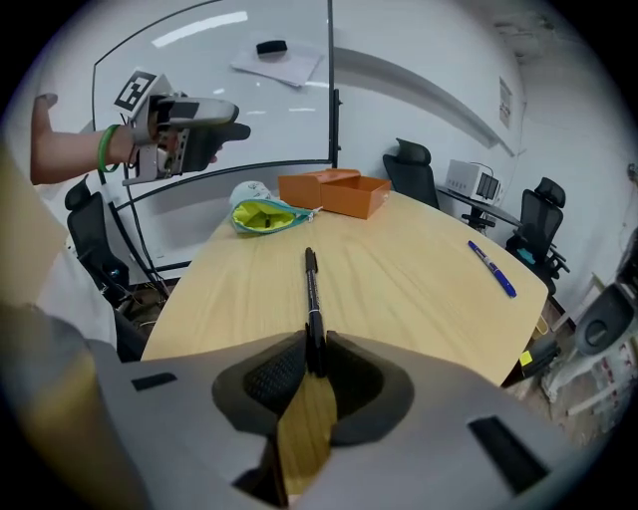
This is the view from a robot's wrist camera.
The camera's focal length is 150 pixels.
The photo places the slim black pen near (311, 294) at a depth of 14 cm.
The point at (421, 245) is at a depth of 22 cm.
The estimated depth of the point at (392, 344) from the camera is 10 cm.
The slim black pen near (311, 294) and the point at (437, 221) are 36 cm apart.
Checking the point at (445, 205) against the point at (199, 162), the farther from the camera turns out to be the point at (445, 205).
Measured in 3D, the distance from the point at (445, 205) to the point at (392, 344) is 181 cm.
